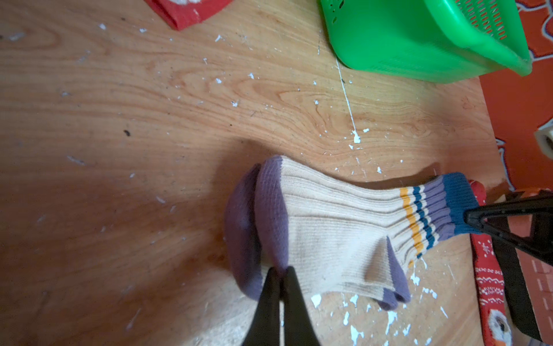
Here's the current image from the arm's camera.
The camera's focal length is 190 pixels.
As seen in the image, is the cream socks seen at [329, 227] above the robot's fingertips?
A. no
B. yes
B
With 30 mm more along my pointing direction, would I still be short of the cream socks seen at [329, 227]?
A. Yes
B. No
A
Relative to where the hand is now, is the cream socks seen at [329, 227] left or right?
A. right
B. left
A
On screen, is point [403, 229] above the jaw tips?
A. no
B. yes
B
